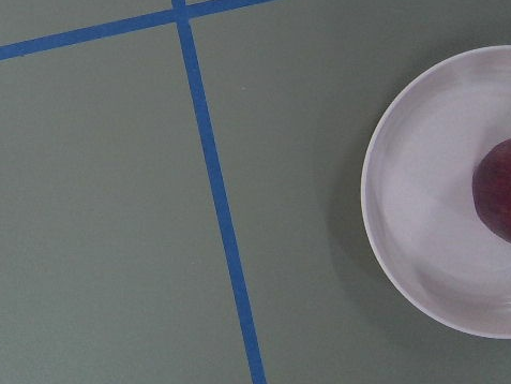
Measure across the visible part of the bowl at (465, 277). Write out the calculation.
Actual size ≈ 18.1 cm
Opposite edges: (446, 60), (446, 324)
Size in pixels = 324 - 60 = 264 px
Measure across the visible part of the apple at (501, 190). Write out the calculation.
Actual size ≈ 6.3 cm
Opposite edges: (501, 142), (501, 237)
Size in pixels = 237 - 142 = 95 px
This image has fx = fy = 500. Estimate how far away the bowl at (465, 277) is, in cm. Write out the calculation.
Depth = focal length × actual size / size in pixels = 500 × 18.1 / 264 = 34.3 cm
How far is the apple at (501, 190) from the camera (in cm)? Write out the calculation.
Depth = focal length × actual size / size in pixels = 500 × 6.3 / 95 = 33.2 cm
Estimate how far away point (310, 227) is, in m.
0.369
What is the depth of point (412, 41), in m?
0.366
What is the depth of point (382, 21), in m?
0.366
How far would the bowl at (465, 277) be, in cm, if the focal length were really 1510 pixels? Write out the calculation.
Depth = focal length × actual size / size in pixels = 1510 × 18.1 / 264 = 103.5 cm
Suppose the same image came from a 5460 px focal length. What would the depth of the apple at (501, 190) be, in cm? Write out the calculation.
Depth = focal length × actual size / size in pixels = 5460 × 6.3 / 95 = 362.1 cm
